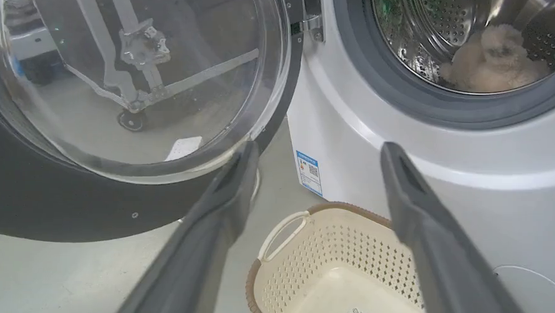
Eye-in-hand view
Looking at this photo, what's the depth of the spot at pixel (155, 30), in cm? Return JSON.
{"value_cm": 35.7}
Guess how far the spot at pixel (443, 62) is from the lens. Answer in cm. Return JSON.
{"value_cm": 65.2}
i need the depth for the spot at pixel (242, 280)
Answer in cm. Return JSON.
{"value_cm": 64.2}
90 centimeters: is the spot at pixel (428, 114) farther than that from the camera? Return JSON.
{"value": false}
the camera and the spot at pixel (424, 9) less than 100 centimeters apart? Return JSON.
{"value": true}
